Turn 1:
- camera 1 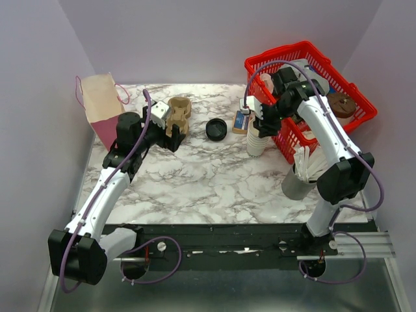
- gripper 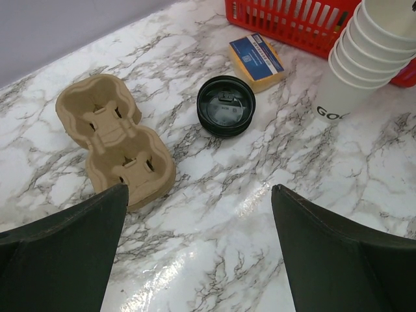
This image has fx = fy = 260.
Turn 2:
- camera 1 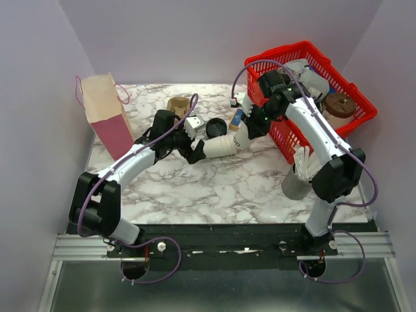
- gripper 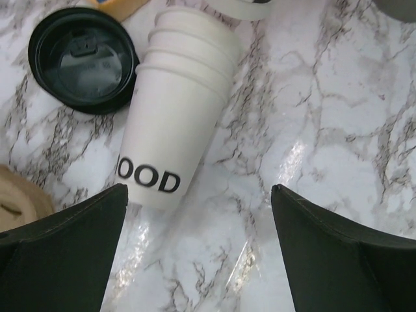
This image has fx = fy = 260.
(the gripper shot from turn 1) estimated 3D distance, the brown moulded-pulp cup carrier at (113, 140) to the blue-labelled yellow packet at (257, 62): 28.0 cm
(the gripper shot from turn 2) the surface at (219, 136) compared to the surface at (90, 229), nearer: The surface at (90, 229)
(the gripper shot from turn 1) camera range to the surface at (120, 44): 51.5 cm
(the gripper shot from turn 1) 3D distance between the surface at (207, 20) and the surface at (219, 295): 52.1 cm
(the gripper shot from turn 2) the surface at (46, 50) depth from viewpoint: 23.1 cm
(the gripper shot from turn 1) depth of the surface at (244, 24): 51.1 cm
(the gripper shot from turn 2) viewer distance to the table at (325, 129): 29.4 cm
